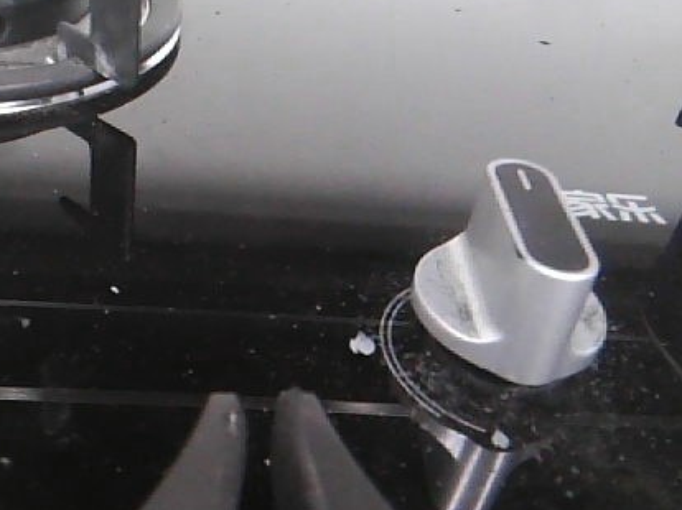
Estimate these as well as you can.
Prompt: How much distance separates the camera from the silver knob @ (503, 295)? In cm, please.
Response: 16.9

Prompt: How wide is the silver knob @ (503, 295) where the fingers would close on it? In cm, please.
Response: 3.8

